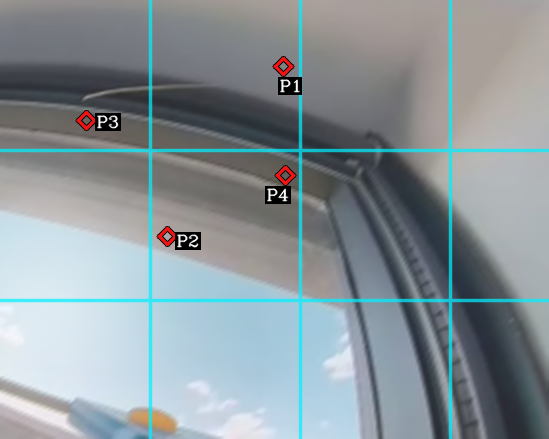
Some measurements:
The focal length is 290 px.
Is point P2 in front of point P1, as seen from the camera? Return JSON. {"value": true}
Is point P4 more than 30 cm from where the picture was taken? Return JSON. {"value": true}
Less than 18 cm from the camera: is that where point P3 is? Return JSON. {"value": false}
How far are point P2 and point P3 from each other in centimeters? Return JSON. {"value_cm": 22.0}
